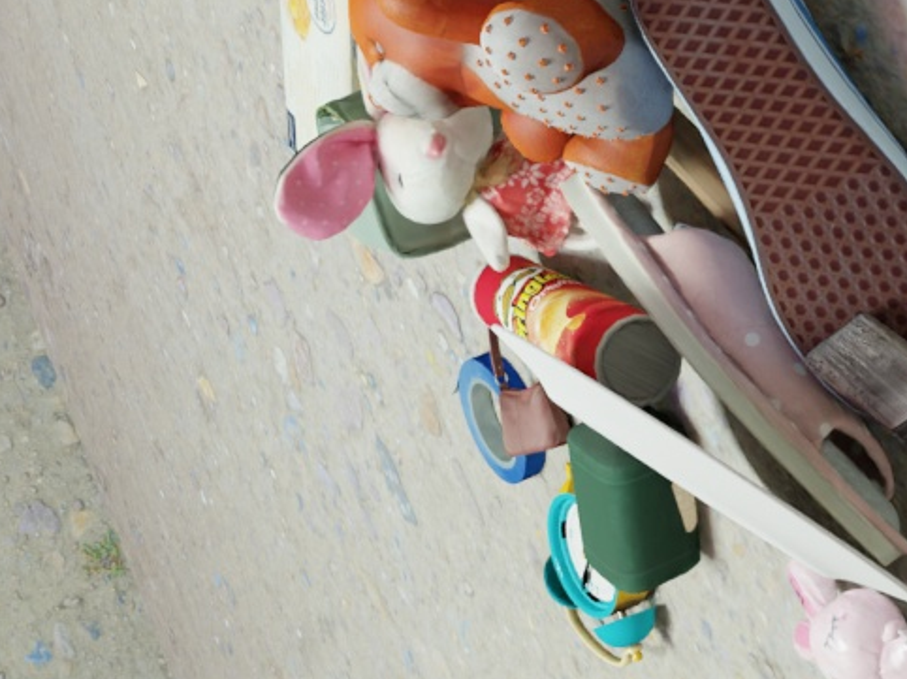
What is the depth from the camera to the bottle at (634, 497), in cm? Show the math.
Edge pixels: (574, 427), (668, 582)
Actual span across the line of sight ≈ 10.7 cm
Span in pixels = √((668 - 574)² + (582 - 427)²) = 181 px
Focal length ≈ 1730 px
Depth = focal length × actual span / span in pixels = 1730 × 10.7 / 181 = 102.3 cm
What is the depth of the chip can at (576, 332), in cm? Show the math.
Edge pixels: (480, 271), (678, 378)
Actual span across the line of sight ≈ 13.1 cm
Span in pixels = √((678 - 480)² + (378 - 271)²) = 225 px
Depth = focal length × actual span / span in pixels = 1730 × 13.1 / 225 = 100.7 cm
